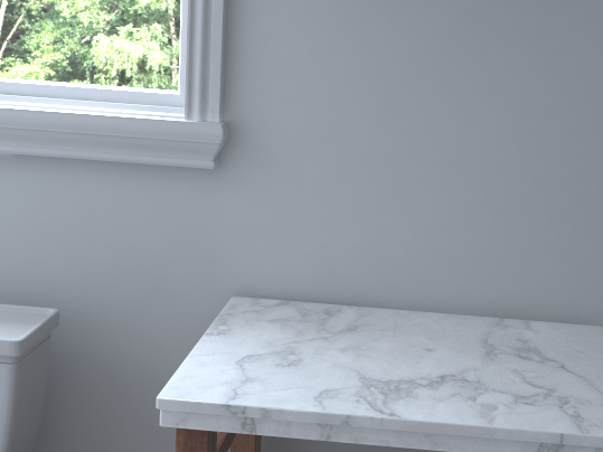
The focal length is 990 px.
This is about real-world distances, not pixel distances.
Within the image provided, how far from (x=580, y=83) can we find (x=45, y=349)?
3.94ft

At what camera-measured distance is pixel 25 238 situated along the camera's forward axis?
2176 millimetres

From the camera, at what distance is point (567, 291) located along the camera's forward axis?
2.02 m

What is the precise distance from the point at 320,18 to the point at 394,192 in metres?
0.38

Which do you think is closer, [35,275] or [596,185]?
[596,185]

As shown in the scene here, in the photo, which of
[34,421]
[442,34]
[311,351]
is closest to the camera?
[311,351]

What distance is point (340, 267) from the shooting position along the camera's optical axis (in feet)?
6.84

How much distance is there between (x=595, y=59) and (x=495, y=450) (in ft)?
2.68

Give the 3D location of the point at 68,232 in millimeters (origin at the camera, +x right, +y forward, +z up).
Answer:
(-487, 2157, -11)

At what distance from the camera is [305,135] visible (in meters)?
2.03

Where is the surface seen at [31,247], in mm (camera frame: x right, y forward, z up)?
(-567, 2177, -44)

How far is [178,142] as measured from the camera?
6.67 feet

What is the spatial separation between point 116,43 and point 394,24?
1248 centimetres

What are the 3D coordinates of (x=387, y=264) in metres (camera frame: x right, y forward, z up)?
(0.18, 2.07, -0.08)

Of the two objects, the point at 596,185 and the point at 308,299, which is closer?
the point at 596,185

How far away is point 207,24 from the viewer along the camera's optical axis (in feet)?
6.54

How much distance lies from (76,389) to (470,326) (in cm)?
87

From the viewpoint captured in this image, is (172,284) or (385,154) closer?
(385,154)

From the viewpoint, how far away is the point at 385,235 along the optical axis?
6.74 ft

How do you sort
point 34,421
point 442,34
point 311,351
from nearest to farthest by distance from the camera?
point 311,351 < point 442,34 < point 34,421

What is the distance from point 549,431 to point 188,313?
2.95 ft

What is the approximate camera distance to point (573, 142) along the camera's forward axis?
76.8 inches

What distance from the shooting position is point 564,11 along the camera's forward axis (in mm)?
1896
